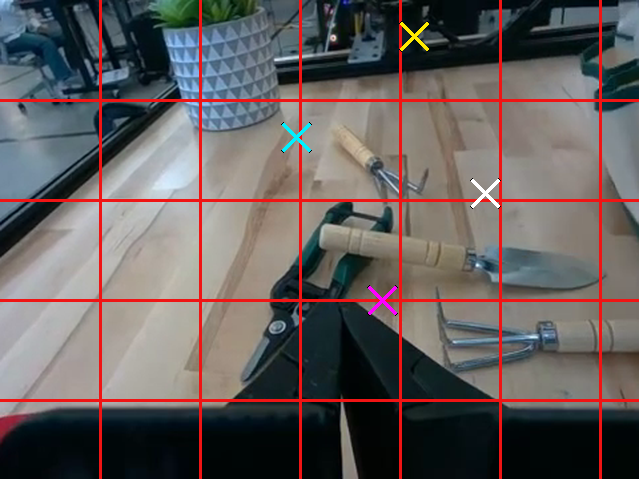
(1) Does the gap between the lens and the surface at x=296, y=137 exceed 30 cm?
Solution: yes
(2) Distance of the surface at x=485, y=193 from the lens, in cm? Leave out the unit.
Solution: 36.1
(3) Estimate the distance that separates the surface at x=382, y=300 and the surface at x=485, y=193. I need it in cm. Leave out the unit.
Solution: 15.0
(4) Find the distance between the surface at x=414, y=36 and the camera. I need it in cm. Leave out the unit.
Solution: 64.9
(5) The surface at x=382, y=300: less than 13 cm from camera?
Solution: no
